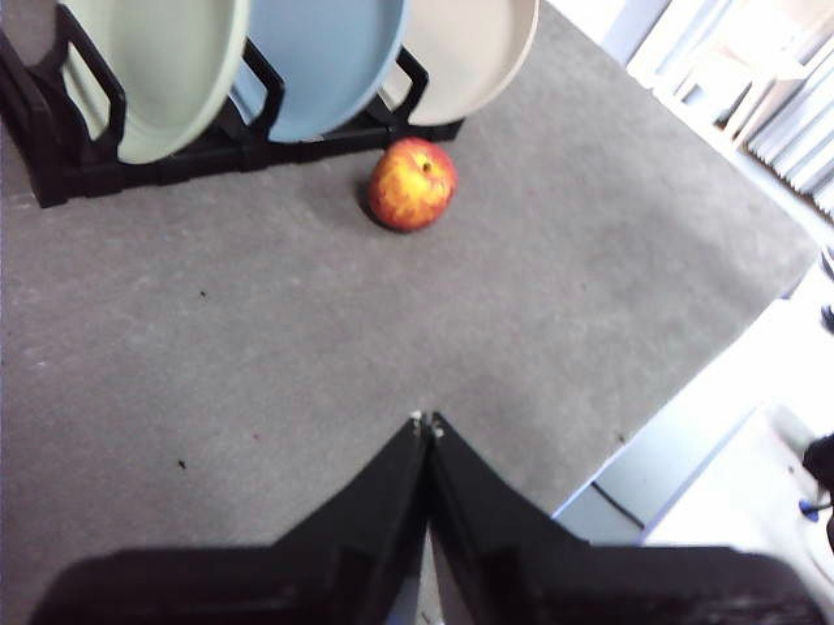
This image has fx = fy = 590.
**Can you tell whether the apple is broader than 3.3 cm?**
Yes

**What distance is the blue plate from the camera at? Reply in plain English.**
48.0 cm or so.

